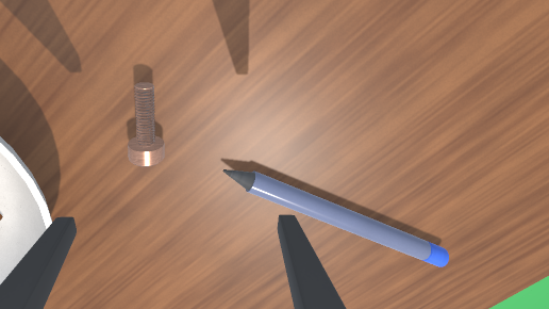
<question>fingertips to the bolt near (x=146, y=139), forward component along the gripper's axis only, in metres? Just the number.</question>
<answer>0.045</answer>
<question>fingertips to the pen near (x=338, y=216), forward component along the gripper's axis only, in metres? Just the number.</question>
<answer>0.045</answer>
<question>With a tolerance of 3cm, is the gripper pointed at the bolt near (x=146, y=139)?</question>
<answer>Yep</answer>
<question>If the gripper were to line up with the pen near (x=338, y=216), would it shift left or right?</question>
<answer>right</answer>
